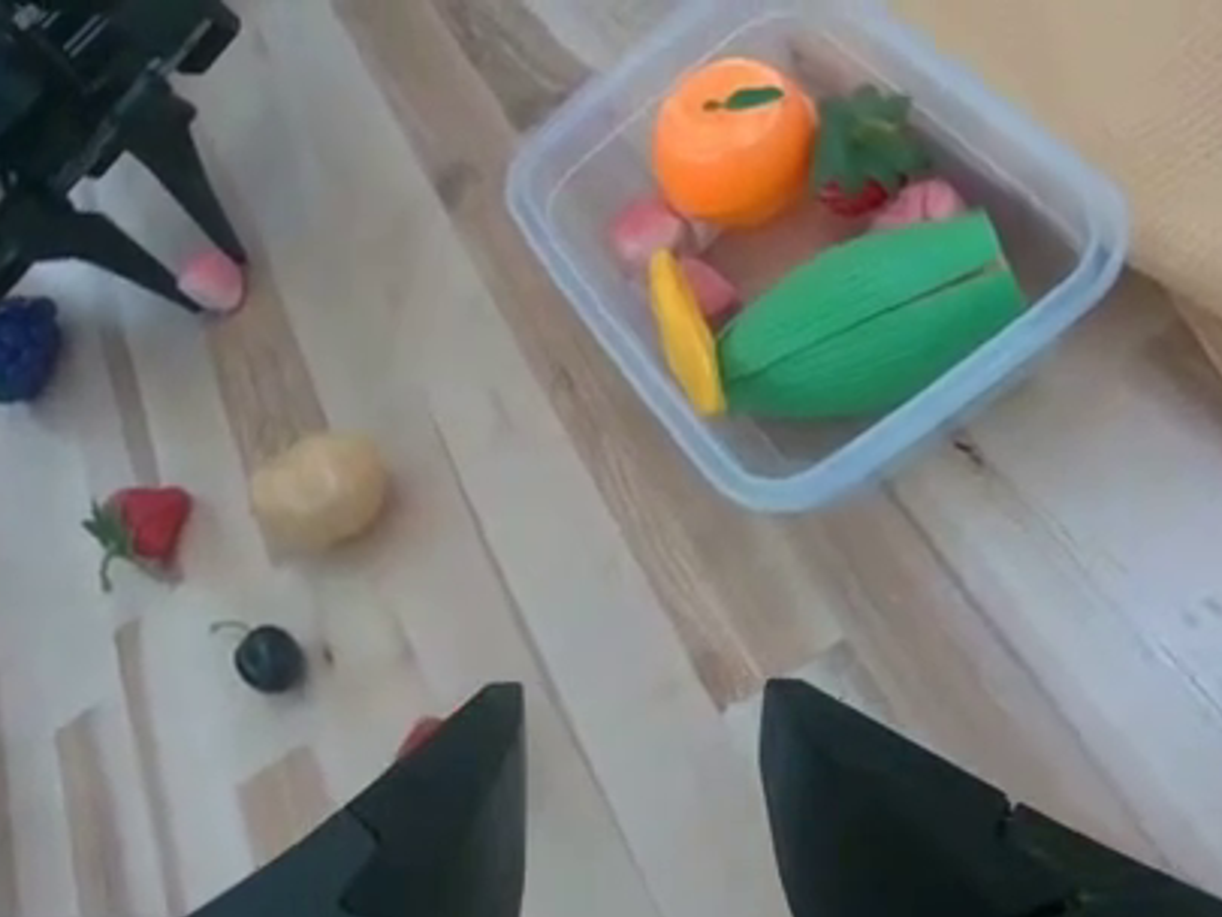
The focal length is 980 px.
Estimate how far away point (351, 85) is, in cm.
48.5
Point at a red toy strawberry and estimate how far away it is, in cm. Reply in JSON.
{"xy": [867, 161], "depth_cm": 29.3}
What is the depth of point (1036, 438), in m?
0.279
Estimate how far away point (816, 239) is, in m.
0.325
